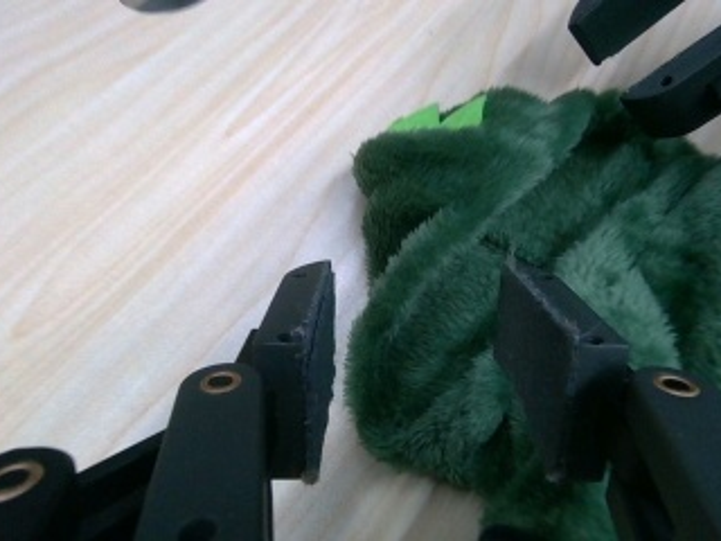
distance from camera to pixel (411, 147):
14.0 centimetres
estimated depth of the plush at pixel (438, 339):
13.6 centimetres
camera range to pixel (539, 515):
9.6 centimetres
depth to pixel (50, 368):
15.2 centimetres
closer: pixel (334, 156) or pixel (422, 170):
Pixel (422, 170)
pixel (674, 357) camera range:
10.4 centimetres
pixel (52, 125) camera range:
20.0 centimetres
